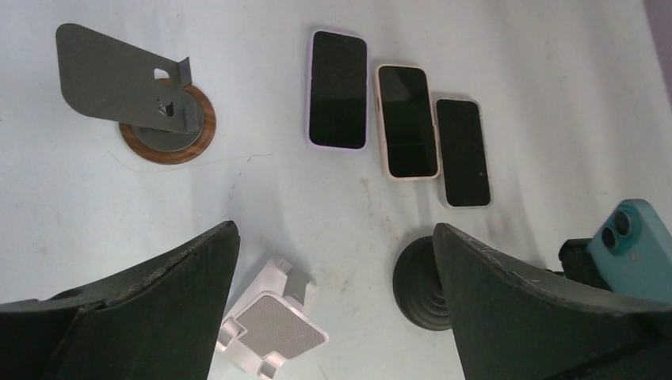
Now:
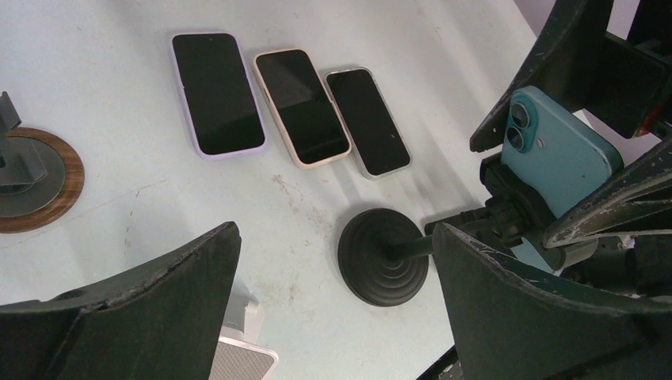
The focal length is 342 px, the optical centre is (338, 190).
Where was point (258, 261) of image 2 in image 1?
[326, 248]
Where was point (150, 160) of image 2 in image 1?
[267, 134]
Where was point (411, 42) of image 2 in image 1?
[530, 86]
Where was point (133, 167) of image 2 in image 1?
[252, 136]
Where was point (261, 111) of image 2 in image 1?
[369, 117]
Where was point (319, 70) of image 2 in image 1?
[432, 93]
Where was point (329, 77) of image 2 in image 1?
[439, 101]
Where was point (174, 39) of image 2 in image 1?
[316, 33]
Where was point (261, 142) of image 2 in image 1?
[361, 146]
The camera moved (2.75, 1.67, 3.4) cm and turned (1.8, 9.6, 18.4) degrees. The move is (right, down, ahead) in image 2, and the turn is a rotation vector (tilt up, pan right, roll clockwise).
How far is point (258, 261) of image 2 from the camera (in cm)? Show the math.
Match in image 1: (326, 248)
Lens distortion: small
Corrected for the turn = (326, 248) rotated by (-1.8, -9.6, -18.4) degrees = (290, 270)
Parallax in x = 290 − 258 = 32 px
Pixels from centre = 290 − 338 = -48 px
Depth = (focal length × move right − pixels from centre × move ahead) ÷ parallax = (342 × 2.75 − (-48) × 3.4) ÷ 32 = (940.5 − (-163.2)) ÷ 32 = 1103.7 ÷ 32 = 34.5 cm
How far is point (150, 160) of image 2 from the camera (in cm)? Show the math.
Match in image 1: (267, 134)
Lens distortion: small
Corrected for the turn = (267, 134) rotated by (-1.8, -9.6, -18.4) degrees = (192, 178)
Parallax in x = 192 − 150 = 42 px
Pixels from centre = 192 − 338 = -146 px
Depth = (focal length × move right − pixels from centre × move ahead) ÷ parallax = (342 × 2.75 − (-146) × 3.4) ÷ 42 = (940.5 − (-496.4)) ÷ 42 = 1436.9 ÷ 42 = 34.2 cm
